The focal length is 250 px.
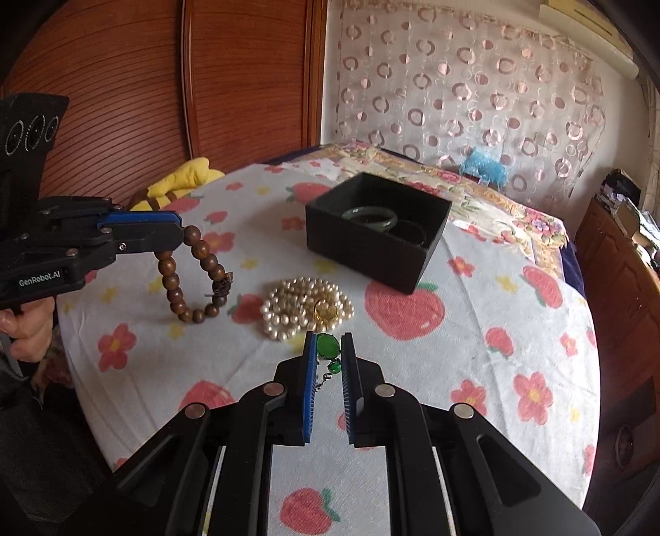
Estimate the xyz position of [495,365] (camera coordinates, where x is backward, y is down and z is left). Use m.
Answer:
(-0.182, 0.078, -0.149)

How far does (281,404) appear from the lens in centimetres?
7.5

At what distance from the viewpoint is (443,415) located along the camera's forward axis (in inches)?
2.68

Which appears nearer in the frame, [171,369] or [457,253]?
[171,369]

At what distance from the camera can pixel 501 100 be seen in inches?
46.68

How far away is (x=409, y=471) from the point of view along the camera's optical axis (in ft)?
0.146

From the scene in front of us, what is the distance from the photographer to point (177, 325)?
0.202m

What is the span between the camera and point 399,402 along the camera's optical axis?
7.0 cm

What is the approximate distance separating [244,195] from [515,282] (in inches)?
16.47

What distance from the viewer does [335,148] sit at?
4.234ft

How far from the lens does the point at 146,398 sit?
14.9 centimetres

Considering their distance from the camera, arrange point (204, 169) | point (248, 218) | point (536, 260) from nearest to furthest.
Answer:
point (248, 218), point (204, 169), point (536, 260)

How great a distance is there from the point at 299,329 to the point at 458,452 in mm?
166

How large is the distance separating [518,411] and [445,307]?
0.415 ft

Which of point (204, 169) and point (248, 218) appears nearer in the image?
point (248, 218)

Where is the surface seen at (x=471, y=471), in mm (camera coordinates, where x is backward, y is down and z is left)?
(-42, 49, -36)
